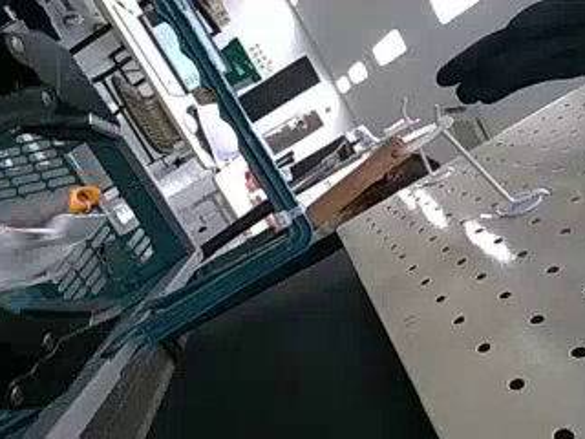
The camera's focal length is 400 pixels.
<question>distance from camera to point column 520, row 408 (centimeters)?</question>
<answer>16.1 centimeters from the camera.</answer>
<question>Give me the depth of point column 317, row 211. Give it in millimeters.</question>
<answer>It's 299 millimeters away.</answer>
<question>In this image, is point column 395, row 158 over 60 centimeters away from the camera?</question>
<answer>no</answer>
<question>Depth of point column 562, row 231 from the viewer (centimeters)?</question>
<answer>25.1 centimeters or so.</answer>
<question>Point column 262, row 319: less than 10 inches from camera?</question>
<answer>no</answer>
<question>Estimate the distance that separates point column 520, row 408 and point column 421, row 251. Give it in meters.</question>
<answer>Approximately 0.178 meters.</answer>
